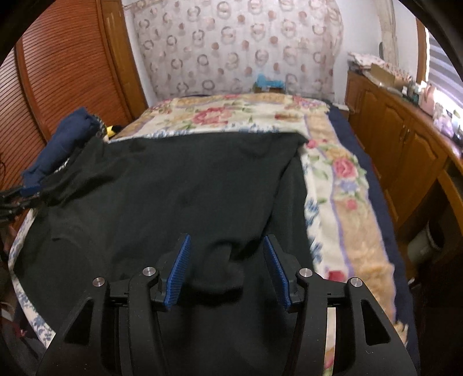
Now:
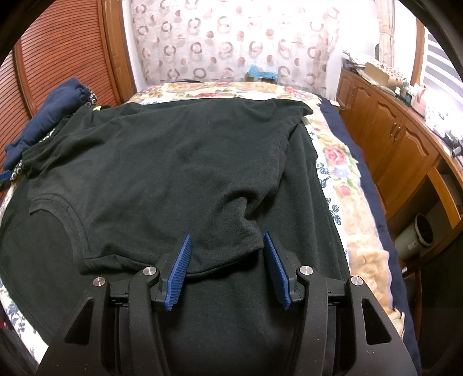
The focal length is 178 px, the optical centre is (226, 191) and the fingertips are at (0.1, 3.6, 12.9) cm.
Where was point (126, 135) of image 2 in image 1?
[135, 172]
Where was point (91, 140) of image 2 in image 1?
[104, 176]
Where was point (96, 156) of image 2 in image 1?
[109, 192]
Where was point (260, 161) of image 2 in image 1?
[251, 207]
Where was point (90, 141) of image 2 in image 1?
[103, 178]
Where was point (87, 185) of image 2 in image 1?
[103, 220]
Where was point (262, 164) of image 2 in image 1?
[252, 210]
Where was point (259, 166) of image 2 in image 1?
[249, 212]
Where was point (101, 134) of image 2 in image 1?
[112, 171]
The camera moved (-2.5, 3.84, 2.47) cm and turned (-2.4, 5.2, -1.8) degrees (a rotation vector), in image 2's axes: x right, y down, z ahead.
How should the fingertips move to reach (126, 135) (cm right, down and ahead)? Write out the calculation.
In image 1: (135, 172)
Lens distortion: too large to triangulate
Depth by eye ≈ 21.3 cm
Right of the camera ≈ -14.1 cm
Down from the camera ≈ -7.9 cm
Offset = (right, down, depth) - fingertips = (-14.1, -7.9, 21.3) - (0.1, 3.6, 12.9) = (-14.2, -11.5, 8.4) cm
Would the fingertips close on that exact spot? no
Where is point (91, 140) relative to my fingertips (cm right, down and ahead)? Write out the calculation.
In image 1: (104, 176)
Lens distortion: too large to triangulate
Depth by eye ≈ 20.3 cm
Right of the camera ≈ -20.3 cm
Down from the camera ≈ -7.8 cm
Offset = (right, down, depth) - fingertips = (-20.3, -7.8, 20.3) - (0.1, 3.6, 12.9) = (-20.4, -11.4, 7.4) cm
Would the fingertips close on that exact spot? no
